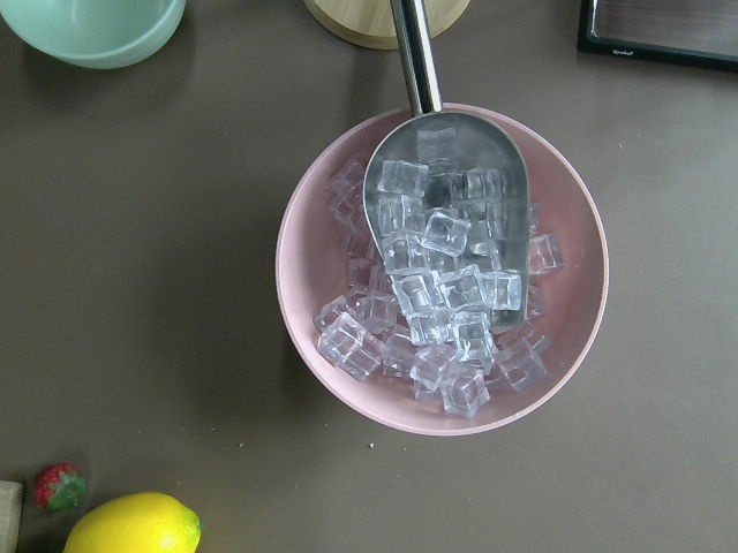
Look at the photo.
depth from camera for the point at column 586, row 207 Answer: Around 32.5 cm.
depth from camera for the point at column 360, row 475 Answer: Around 40.1 cm.
What is the distance between the point at column 708, row 491 and the point at column 565, row 441, measured point to point? Answer: Around 11.6 cm.
how far is the point at column 586, row 207 from the point at column 283, row 152 in real life Answer: Around 22.8 cm.
How far away does the point at column 283, row 152 sit from the point where this was shot? Answer: Around 42.0 cm.
Which would the camera see as farther away: the point at column 173, row 395 or the point at column 469, row 176? Answer: The point at column 173, row 395.
Where along the depth axis is the point at column 708, row 491, counting from the camera? Answer: Around 40.6 cm.
